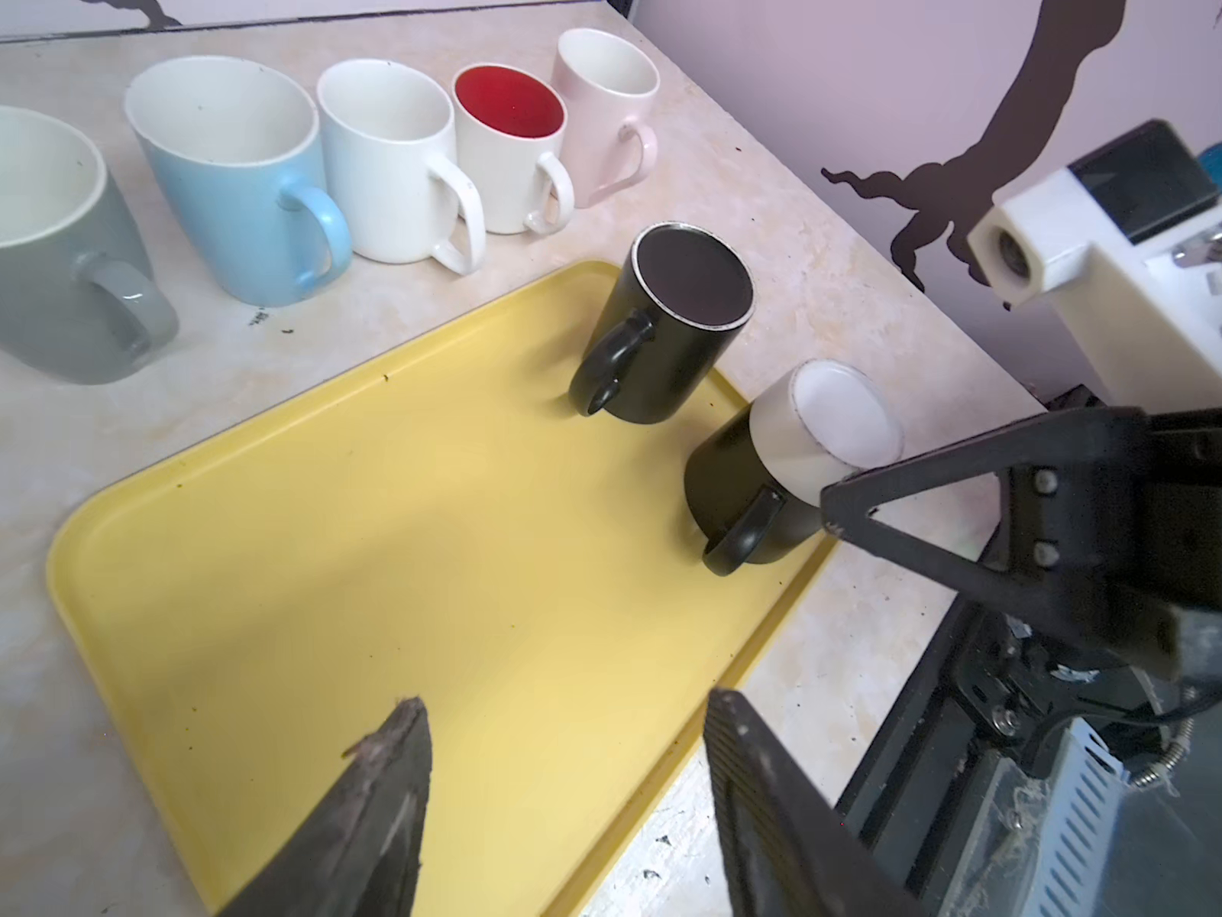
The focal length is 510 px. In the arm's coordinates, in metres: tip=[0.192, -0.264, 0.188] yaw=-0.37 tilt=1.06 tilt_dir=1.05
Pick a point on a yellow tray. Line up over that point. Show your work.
Yellow tray: at (438, 539)
Spot straight below the gripper: (468, 768)
Offset right in the image ~ -0.027 m
Offset up in the image ~ 0.102 m
Image right, in the arm's axes = (cos(yaw), sin(yaw)) = (cos(-0.37), sin(-0.37)) = (0.932, -0.362)
Image up, in the arm's axes = (-sin(yaw), cos(yaw)) = (0.362, 0.932)
Move = offset right * image right + offset up * image up = -0.027 * (0.932, -0.362) + 0.102 * (0.362, 0.932) = (0.012, 0.105) m
New position = tip + move = (0.192, -0.264) + (0.012, 0.105) = (0.204, -0.159) m
Distance to move = sqrt(0.012**2 + 0.105**2) = 0.106 m
Lined up already (within 0.02 m)? 0.106 >= 0.02, so no
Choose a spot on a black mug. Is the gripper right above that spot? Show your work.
Black mug: at (677, 310)
Spot straight below the gripper: (468, 768)
Offset right in the image ~ 0.084 m
Offset up in the image ~ 0.198 m
Image right, in the arm's axes = (cos(yaw), sin(yaw)) = (cos(-0.37), sin(-0.37)) = (0.932, -0.362)
Image up, in the arm's axes = (-sin(yaw), cos(yaw)) = (0.362, 0.932)
Move = offset right * image right + offset up * image up = 0.084 * (0.932, -0.362) + 0.198 * (0.362, 0.932) = (0.150, 0.154) m
New position = tip + move = (0.192, -0.264) + (0.150, 0.154) = (0.342, -0.110) m
Distance to move = sqrt(0.150**2 + 0.154**2) = 0.215 m
Lined up (within 0.02 m)? 0.215 >= 0.02, so no
